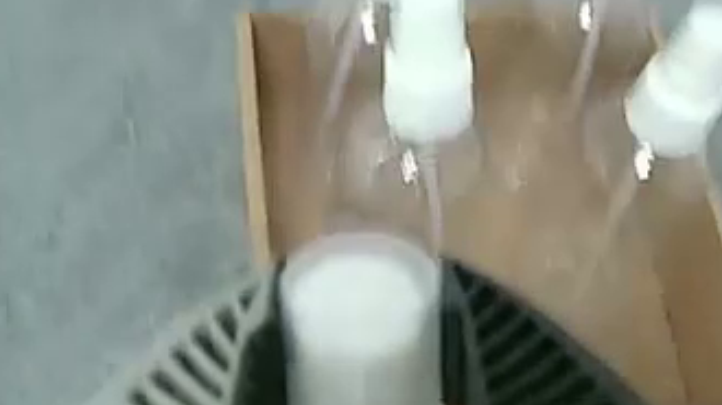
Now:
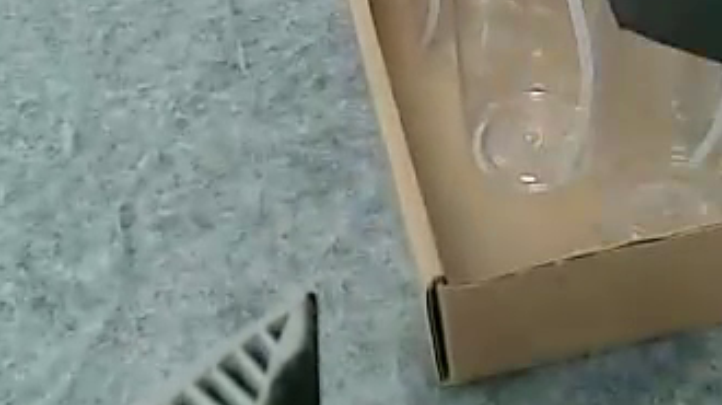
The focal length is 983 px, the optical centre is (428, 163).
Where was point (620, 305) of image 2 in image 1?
out of view
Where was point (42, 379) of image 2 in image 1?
out of view
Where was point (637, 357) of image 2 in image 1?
out of view
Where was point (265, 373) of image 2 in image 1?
on the gripper
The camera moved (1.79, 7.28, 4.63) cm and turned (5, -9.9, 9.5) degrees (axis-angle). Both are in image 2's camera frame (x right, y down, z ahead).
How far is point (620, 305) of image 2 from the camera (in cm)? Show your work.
In image 1: out of view, so can't triangulate
Depth by eye ≈ 23.9 cm
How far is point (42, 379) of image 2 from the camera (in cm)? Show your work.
In image 1: out of view, so can't triangulate
Depth by eye ≈ 26.4 cm
